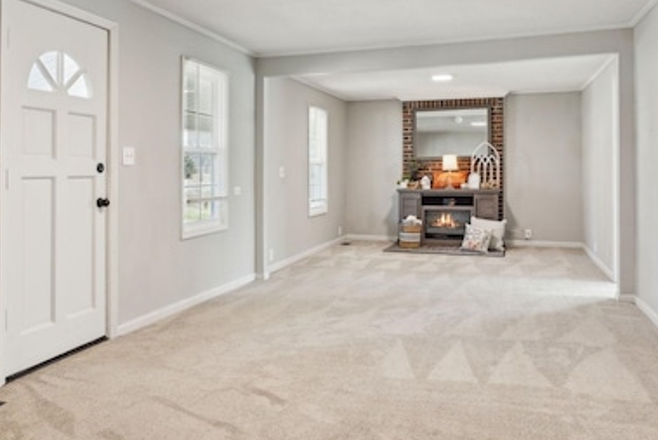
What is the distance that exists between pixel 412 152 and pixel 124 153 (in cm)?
616

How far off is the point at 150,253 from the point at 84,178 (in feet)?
2.92

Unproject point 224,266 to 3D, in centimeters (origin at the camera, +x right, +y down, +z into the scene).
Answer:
(-97, 42, 564)

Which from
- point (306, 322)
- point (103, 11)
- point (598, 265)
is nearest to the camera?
point (103, 11)

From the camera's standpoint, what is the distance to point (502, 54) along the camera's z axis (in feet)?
17.6

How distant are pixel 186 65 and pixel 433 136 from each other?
17.8 feet

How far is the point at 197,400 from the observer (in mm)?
3075

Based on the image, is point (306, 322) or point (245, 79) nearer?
point (306, 322)

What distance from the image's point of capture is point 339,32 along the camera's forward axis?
5172 millimetres

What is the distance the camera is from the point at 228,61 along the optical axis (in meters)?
5.54

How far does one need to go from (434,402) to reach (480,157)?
670cm

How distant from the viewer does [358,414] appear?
2.94 m

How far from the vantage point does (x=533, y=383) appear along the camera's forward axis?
133 inches

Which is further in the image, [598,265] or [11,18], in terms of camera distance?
[598,265]

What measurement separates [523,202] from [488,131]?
1.18m

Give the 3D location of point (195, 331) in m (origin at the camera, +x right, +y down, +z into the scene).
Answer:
(-0.94, 0.77, 4.31)

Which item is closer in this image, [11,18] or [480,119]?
[11,18]

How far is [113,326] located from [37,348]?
65 centimetres

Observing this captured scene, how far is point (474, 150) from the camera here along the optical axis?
30.5ft

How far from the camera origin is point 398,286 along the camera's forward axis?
6.06 m

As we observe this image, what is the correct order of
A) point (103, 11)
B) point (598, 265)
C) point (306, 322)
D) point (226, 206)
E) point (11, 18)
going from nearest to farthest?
point (11, 18), point (103, 11), point (306, 322), point (226, 206), point (598, 265)

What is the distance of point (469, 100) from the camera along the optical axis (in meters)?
9.27

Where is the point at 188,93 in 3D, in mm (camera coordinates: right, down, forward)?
(-1190, -1075, 4992)
